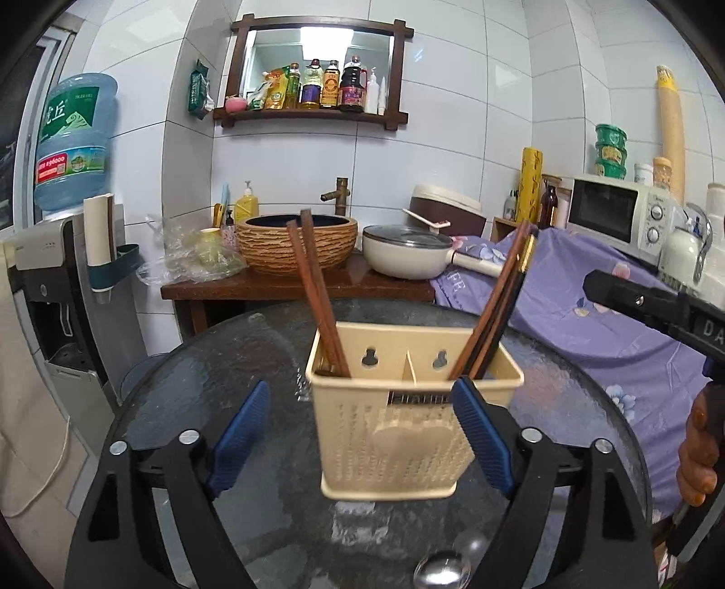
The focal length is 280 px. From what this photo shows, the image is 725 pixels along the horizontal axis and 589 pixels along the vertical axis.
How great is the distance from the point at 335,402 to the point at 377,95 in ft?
3.605

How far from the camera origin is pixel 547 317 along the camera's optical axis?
65.5 centimetres

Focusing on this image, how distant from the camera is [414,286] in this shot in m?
0.782

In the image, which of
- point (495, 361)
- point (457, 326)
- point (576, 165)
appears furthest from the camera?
point (576, 165)

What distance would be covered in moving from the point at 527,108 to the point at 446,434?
5.133 feet

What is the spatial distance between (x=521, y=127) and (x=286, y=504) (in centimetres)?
160.5

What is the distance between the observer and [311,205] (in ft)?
3.490

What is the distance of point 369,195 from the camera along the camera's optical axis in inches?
42.62

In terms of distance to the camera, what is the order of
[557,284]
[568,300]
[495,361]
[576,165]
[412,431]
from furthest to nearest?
[576,165]
[557,284]
[568,300]
[495,361]
[412,431]

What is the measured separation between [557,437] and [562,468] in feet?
1.081

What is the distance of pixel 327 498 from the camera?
21.8 centimetres

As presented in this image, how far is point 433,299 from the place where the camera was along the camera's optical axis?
2.544 feet

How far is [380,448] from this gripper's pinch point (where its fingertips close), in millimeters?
85

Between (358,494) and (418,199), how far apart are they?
957 mm

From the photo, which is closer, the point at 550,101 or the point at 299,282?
the point at 299,282

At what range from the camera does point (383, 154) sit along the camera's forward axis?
1.018m

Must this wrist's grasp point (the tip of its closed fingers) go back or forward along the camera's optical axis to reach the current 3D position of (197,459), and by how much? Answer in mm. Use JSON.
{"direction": "back", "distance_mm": 69}

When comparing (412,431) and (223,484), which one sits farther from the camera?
(412,431)

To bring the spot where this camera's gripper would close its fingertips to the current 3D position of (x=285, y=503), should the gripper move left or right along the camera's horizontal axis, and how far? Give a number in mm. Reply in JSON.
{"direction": "left", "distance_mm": 72}

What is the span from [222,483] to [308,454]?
0.761ft

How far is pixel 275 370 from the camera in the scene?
39.8 centimetres

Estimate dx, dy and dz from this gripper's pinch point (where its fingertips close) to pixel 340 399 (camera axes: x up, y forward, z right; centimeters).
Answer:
(-2.1, 2.7, -1.3)

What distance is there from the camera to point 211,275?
0.713 m

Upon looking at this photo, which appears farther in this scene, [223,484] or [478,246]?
[478,246]

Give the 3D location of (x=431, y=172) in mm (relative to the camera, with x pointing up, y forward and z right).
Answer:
(568, 1075, 299)

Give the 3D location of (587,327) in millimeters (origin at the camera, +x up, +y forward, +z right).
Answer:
(-62, 580, 620)

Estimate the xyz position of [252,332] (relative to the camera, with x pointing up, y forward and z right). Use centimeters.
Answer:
(-5.1, 49.1, -20.5)
